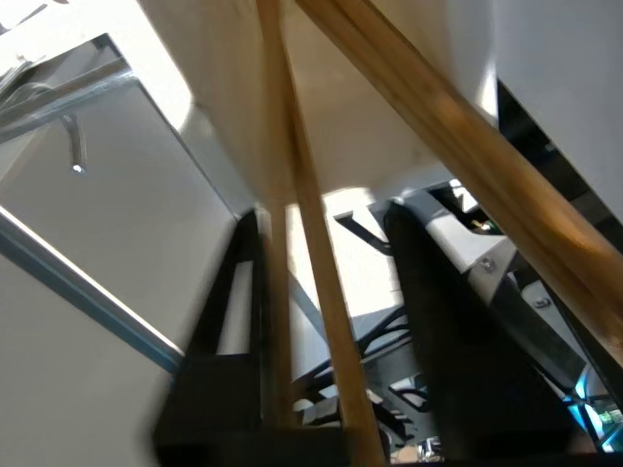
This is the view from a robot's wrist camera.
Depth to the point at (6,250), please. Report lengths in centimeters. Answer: 33.1 centimetres.
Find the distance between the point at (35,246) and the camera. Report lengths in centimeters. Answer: 35.6 centimetres.
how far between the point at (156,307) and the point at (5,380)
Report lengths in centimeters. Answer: 19.8 centimetres.
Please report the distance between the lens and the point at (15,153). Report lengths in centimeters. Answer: 37.4 centimetres.
